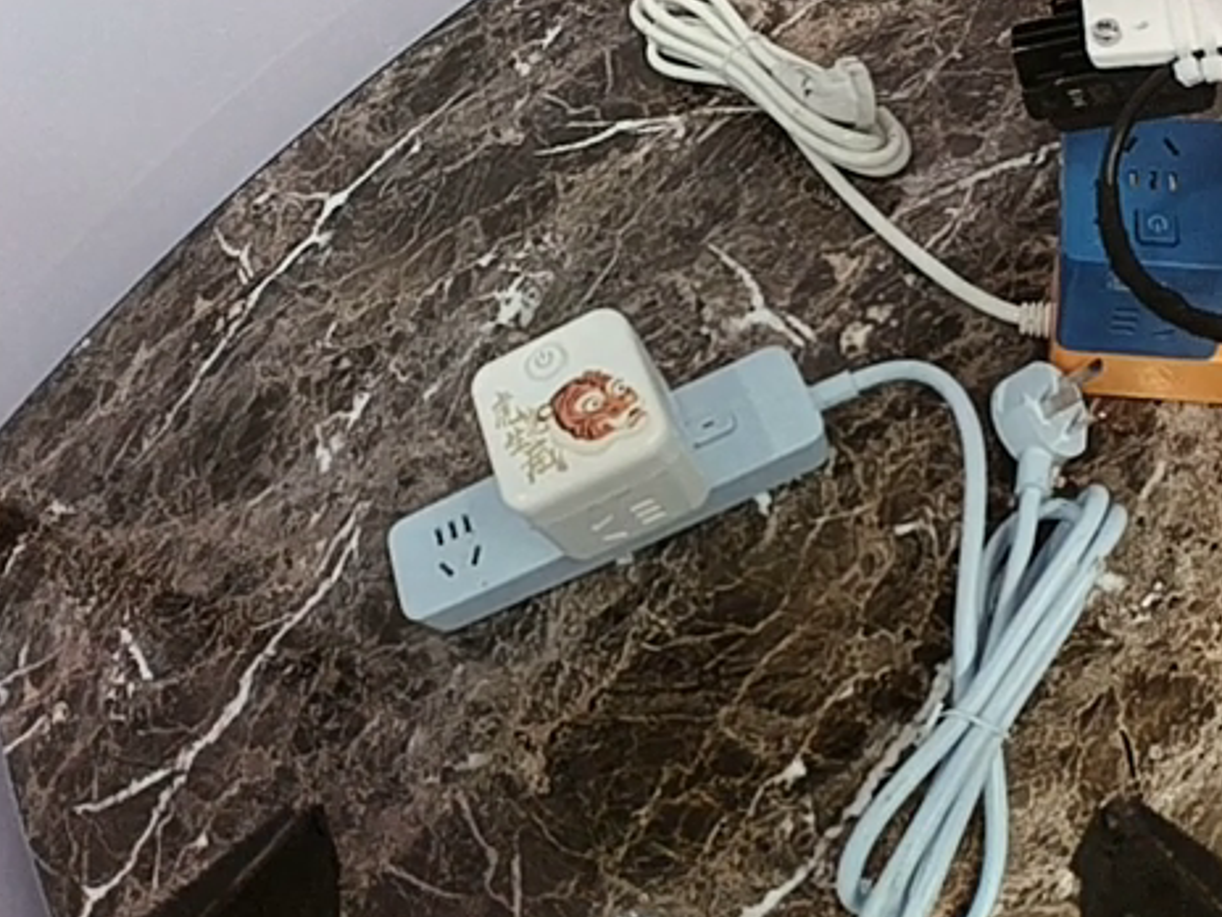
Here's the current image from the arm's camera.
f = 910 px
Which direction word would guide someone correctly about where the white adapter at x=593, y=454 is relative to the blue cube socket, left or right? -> left
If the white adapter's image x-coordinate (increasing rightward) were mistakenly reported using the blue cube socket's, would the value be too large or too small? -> too large
